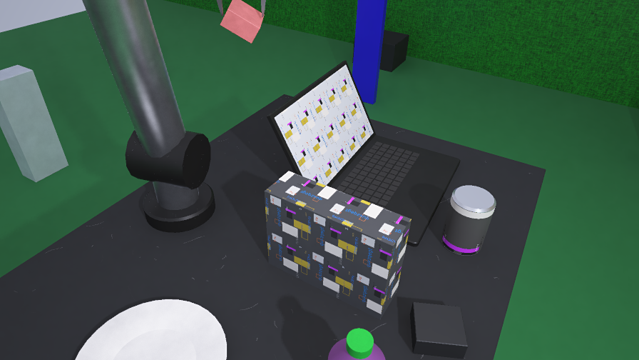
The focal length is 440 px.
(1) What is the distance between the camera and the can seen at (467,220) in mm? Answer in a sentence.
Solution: It's about 739 mm away.
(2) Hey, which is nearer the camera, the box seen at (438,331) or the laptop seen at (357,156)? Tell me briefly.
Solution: the box
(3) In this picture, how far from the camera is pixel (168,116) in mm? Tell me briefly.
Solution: Depth: 698 mm.
